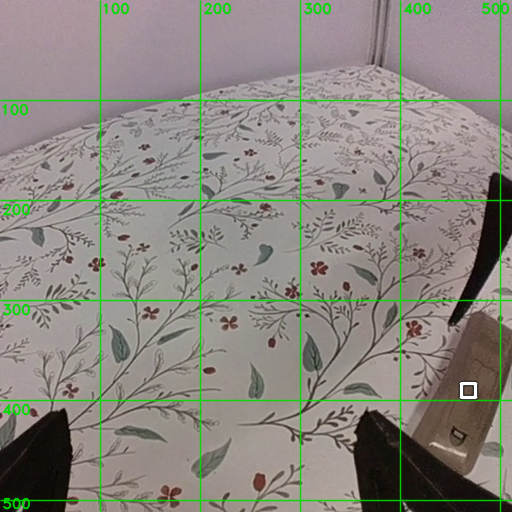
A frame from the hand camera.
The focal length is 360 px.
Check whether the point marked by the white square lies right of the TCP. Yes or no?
Yes.
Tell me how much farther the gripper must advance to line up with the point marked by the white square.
6.6 cm.
